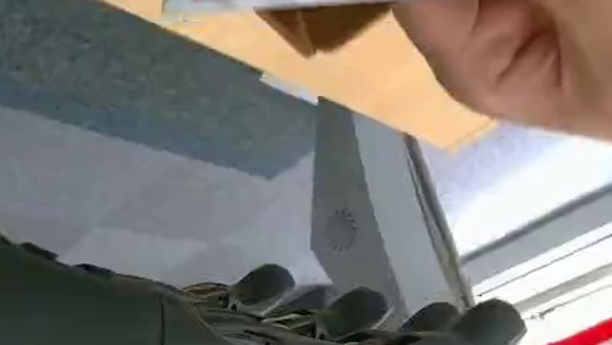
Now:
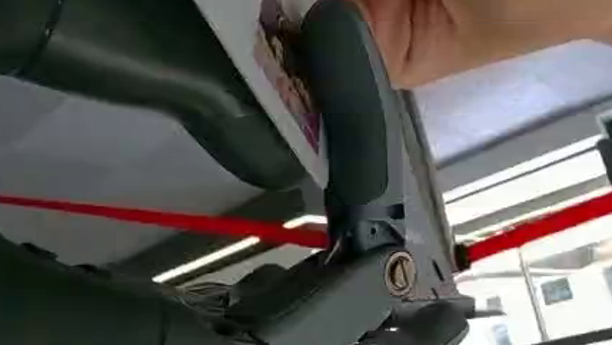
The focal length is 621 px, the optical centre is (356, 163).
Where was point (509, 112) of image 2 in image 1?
[526, 204]
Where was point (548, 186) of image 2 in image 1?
[576, 271]
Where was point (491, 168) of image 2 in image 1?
[513, 261]
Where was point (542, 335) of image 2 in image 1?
out of view
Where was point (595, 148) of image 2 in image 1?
out of view
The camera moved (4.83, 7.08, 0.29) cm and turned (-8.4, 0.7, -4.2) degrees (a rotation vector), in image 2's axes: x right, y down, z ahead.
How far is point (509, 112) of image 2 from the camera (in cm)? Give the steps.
In image 1: (526, 204)
Lens distortion: small
With the camera's turn undone = (526, 204) rotated by (8.4, -0.7, 4.2) degrees = (518, 125)
Parallax in y = 125 - 112 = 13 px
Pixels from centre = 125 - 163 = -38 px
Depth = (focal length * move down - pixels from centre * move ahead) / parallax = (621 * 7.08 - (-38) * 0.29) / 13 = (4396.68 - (-11.02)) / 13 = 4407.7 / 13 = 339.1 cm
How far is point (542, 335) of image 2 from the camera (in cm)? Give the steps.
In image 1: out of view, so can't triangulate
Depth by eye ~ 357.6 cm
